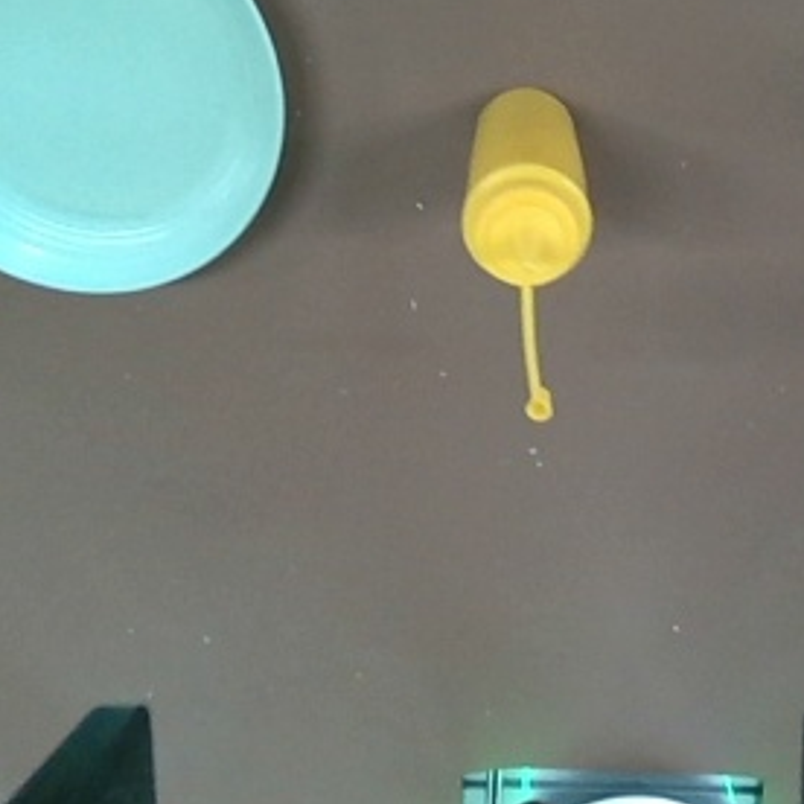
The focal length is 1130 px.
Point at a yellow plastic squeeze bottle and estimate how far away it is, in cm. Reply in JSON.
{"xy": [528, 222], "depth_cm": 41.1}
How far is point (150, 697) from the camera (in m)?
0.702
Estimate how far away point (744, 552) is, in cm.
66.0
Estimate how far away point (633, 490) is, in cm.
64.1
